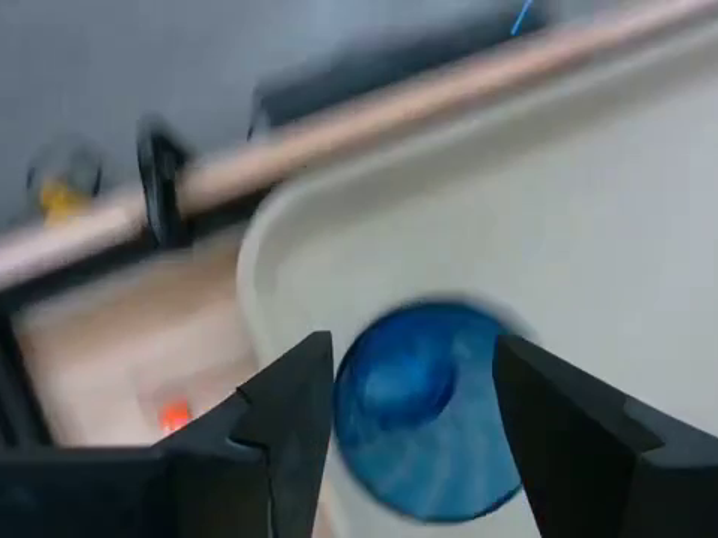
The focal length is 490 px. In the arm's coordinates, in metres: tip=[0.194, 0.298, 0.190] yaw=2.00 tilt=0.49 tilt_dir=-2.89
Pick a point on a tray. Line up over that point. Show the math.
Tray: pixel (678, 238)
Spot straight below the gripper: (370, 346)
Error right in the picture ≈ 0.214 m
Error up in the picture ≈ 0.073 m
Picture right, in the arm's axes = (cos(yaw), sin(yaw)) = (cos(2.00), sin(2.00)) = (-0.416, 0.909)
Picture up, in the arm's axes = (-sin(yaw), cos(yaw)) = (-0.909, -0.416)
Move = error right * picture right + error up * picture up = 0.214 * (-0.416, 0.909) + 0.073 * (-0.909, -0.416) = (-0.155, 0.164) m
Goal = tip + move = (0.194, 0.298) + (-0.155, 0.164) = (0.039, 0.462) m
Distance to move = sqrt((-0.155)^2 + 0.164^2) = 0.226 m
Lined up to begin with (within 0.02 m)? 0.226 >= 0.02, so no
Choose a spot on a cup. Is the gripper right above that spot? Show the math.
Cup: pixel (427, 411)
Spot straight below the gripper: (370, 346)
Error right in the picture ≈ 0.035 m
Error up in the picture ≈ -0.040 m
Picture right, in the arm's axes = (cos(yaw), sin(yaw)) = (cos(2.00), sin(2.00)) = (-0.416, 0.909)
Picture up, in the arm's axes = (-sin(yaw), cos(yaw)) = (-0.909, -0.416)
Move = error right * picture right + error up * picture up = 0.035 * (-0.416, 0.909) + (-0.040) * (-0.909, -0.416) = (0.022, 0.048) m
Goal = tip + move = (0.194, 0.298) + (0.022, 0.048) = (0.216, 0.346) m
Distance to move = sqrt(0.022^2 + 0.048^2) = 0.053 m
Lined up (within 0.02 m)? 0.053 >= 0.02, so no
